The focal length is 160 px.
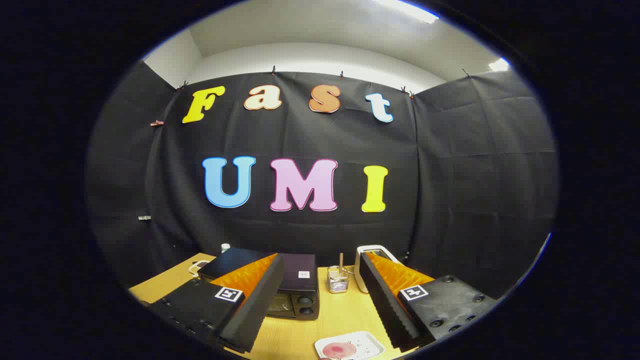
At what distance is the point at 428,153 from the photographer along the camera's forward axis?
0.991 m

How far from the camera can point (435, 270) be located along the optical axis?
2.595 feet

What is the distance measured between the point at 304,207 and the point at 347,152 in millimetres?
445

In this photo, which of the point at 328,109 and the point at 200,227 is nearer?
the point at 200,227

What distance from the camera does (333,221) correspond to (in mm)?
900

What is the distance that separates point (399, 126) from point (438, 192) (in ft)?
2.028

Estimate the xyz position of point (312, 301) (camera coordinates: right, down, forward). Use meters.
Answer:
(-0.027, 0.314, 0.296)

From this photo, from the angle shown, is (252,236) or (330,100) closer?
(252,236)

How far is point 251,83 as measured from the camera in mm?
859

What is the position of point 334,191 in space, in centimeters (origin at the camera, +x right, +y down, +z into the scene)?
(5.6, 2.9, 91.5)

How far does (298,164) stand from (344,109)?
53.3 cm

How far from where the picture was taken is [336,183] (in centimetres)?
92.1

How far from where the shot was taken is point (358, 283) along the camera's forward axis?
545mm

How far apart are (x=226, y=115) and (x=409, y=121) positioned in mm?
1342

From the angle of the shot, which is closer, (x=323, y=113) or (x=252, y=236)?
(x=252, y=236)

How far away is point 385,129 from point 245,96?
1.003 metres

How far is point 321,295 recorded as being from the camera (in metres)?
0.486

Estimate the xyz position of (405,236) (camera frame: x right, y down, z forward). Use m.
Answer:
(0.563, 0.399, 0.993)

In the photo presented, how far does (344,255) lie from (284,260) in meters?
0.528

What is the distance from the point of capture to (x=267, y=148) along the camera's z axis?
864 millimetres

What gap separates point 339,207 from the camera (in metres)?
0.913
